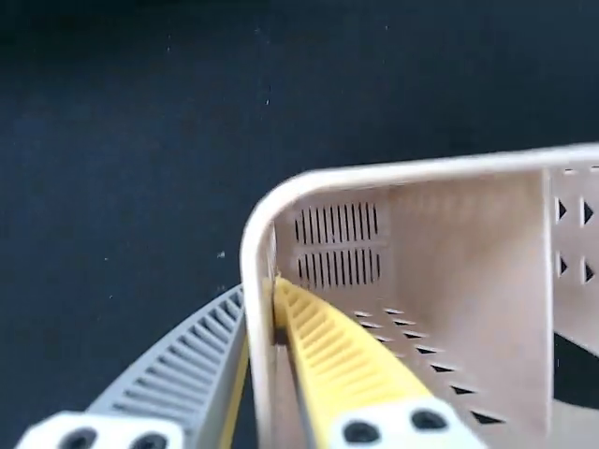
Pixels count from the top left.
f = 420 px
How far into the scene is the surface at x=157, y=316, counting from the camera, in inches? Around 9.4 in
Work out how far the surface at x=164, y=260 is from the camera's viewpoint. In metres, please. Around 0.242 m
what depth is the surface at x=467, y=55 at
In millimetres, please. Around 260 mm
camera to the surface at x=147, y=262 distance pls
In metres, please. Around 0.242 m
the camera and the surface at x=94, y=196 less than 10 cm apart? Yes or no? No
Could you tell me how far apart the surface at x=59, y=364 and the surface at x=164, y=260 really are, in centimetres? Around 7.9 cm
